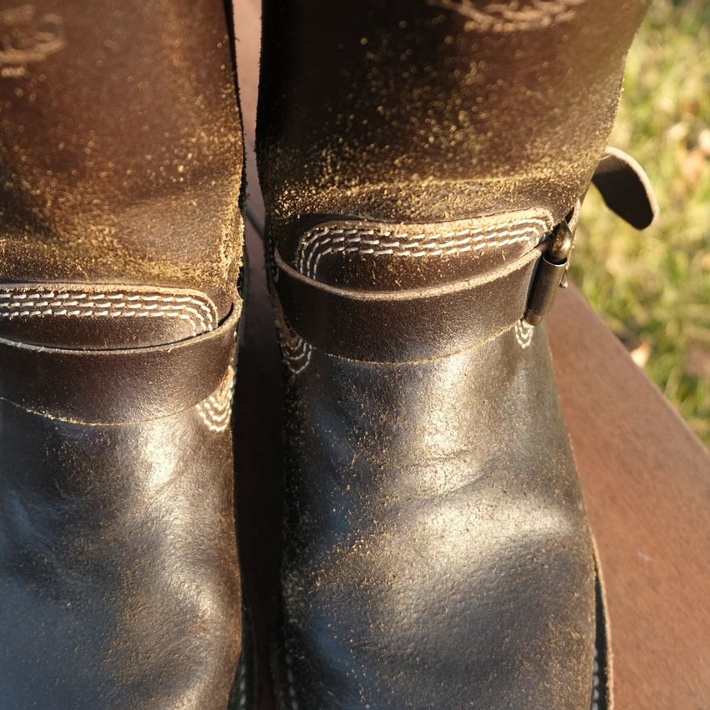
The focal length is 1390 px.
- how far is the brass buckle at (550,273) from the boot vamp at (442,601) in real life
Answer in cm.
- Roughly 11.3 cm in a straight line.
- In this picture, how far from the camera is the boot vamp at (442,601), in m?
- It's 0.460 m away.
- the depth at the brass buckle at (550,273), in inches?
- Roughly 17.3 in from the viewpoint.
